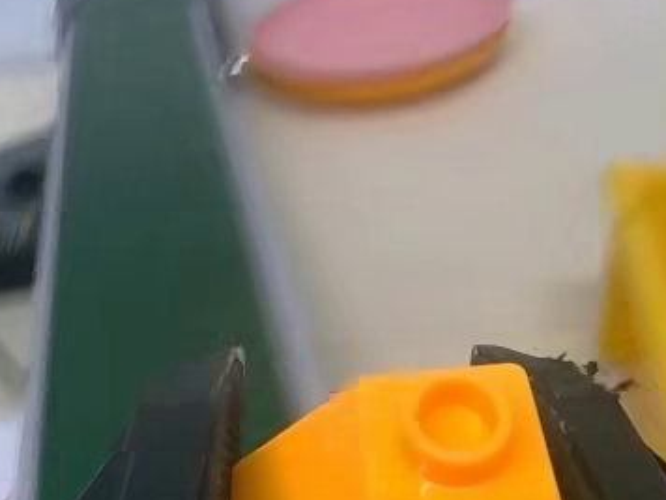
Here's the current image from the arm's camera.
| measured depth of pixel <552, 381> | 86 mm |
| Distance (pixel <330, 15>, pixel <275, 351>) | 437 mm |
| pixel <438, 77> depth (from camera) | 517 mm |
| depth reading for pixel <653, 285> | 238 mm |
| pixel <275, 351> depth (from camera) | 250 mm |
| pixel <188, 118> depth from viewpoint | 413 mm |
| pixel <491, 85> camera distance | 539 mm |
